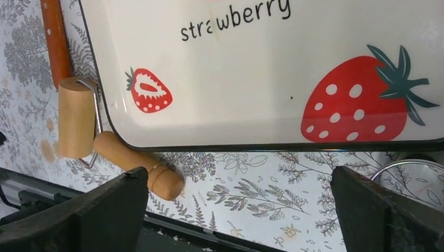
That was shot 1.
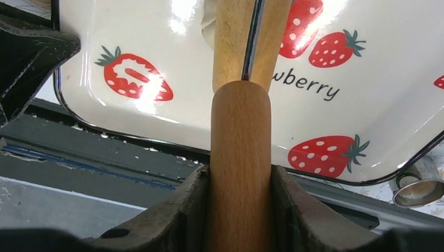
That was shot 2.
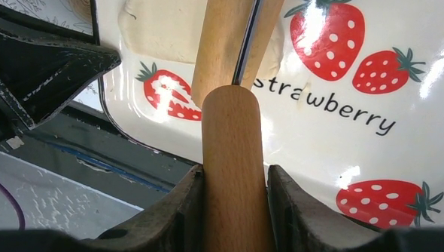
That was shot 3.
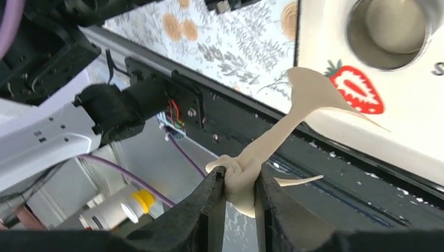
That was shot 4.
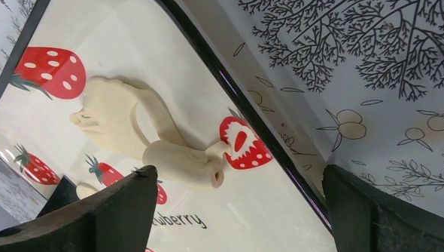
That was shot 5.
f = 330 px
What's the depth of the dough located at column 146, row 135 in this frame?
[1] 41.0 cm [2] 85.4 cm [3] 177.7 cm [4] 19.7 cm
[4]

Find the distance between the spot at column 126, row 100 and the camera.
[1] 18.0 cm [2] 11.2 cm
[1]

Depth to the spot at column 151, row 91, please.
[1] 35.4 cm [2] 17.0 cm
[2]

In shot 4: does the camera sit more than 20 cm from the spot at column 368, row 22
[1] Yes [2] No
[1]

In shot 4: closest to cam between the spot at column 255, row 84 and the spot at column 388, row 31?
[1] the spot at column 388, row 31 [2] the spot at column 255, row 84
[1]

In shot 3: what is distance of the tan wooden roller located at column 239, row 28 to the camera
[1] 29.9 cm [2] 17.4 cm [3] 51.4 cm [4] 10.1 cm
[2]

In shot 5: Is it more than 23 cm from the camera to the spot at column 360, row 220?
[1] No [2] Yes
[1]

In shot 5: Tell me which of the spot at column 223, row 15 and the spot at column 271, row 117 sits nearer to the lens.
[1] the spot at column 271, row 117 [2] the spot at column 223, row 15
[2]

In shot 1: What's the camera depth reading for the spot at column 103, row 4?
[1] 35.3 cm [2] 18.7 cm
[1]

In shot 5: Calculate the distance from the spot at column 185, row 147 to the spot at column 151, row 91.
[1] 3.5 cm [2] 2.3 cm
[1]

